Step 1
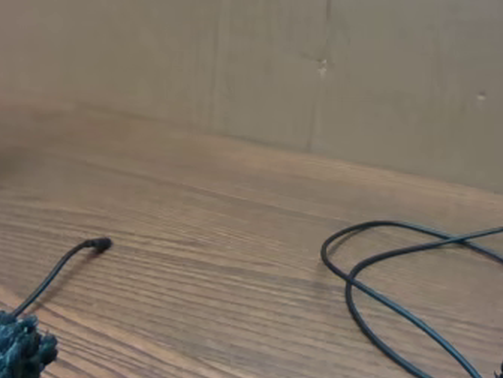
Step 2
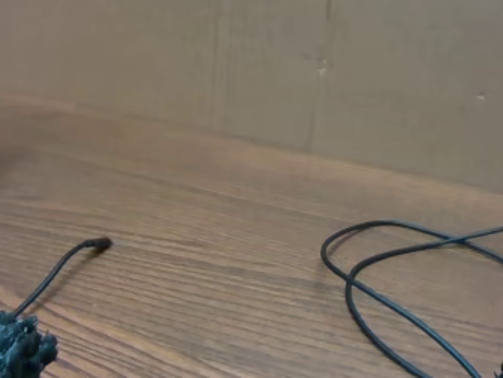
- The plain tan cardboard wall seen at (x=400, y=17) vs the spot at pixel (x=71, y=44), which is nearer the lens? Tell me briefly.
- The plain tan cardboard wall seen at (x=400, y=17), it seems.
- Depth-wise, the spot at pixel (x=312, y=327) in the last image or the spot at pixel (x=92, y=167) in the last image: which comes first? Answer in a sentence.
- The nearer one is the spot at pixel (x=312, y=327) in the last image.
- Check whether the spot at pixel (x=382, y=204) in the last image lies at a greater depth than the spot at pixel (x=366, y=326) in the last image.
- yes
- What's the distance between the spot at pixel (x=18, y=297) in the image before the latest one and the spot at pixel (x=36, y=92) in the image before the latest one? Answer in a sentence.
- I get 0.515 metres.
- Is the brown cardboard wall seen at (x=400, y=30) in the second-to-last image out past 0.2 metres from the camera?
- yes
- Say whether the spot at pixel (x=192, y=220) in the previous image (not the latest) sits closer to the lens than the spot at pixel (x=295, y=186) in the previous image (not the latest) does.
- yes
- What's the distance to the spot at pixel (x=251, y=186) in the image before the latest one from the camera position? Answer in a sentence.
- It's 0.563 metres away.
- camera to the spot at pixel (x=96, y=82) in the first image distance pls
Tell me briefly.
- Roughly 0.747 metres from the viewpoint.
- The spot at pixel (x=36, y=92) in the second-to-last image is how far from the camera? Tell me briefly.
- 0.800 metres, roughly.
